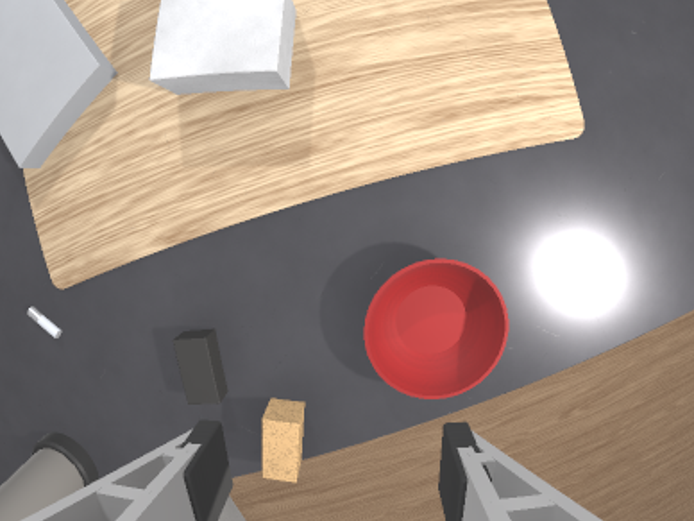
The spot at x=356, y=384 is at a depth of 0.36 m.
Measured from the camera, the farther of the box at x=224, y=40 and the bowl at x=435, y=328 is the bowl.
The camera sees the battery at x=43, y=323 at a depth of 0.35 m.
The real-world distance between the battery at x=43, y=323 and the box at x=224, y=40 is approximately 0.32 m.
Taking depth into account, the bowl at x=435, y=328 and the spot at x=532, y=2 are 0.30 m apart.
